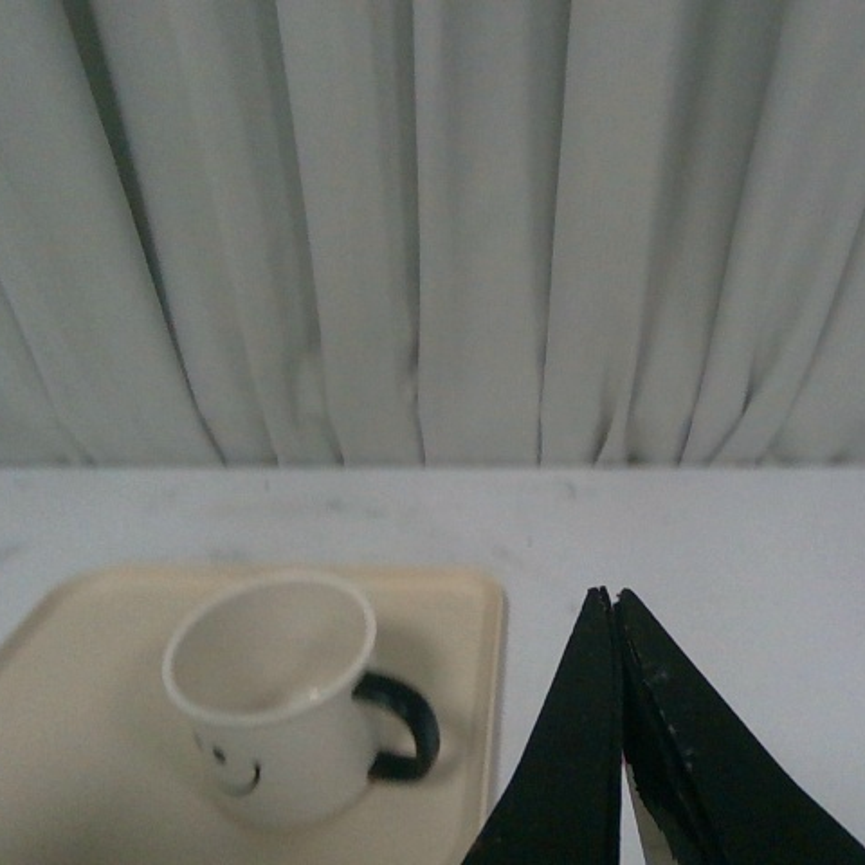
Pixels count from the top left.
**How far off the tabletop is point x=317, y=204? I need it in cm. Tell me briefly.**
Its height is 24.1cm.

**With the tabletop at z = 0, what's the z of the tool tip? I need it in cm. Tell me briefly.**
I'd estimate 27.3cm.

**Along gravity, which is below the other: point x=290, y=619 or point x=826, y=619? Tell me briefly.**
It's point x=826, y=619.

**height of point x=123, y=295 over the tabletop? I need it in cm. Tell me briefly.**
Its height is 17.4cm.

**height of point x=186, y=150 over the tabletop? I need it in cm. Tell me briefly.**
It's 27.5cm up.

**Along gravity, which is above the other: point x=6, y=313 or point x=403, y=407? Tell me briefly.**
Point x=6, y=313 is higher.

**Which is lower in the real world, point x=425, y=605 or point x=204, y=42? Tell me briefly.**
It's point x=425, y=605.

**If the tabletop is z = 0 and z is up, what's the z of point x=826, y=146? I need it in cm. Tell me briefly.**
It's 27.4cm up.

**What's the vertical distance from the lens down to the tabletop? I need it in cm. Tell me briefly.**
The camera is at 34.3cm.

